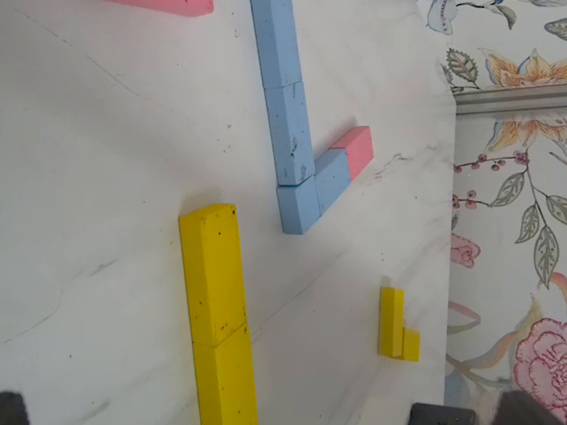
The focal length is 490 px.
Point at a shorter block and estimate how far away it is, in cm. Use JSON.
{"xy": [223, 366], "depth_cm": 24.0}
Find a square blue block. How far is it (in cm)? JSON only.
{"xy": [272, 6], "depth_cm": 29.7}
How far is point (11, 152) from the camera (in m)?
0.168
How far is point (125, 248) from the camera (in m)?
0.210
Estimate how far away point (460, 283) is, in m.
0.817
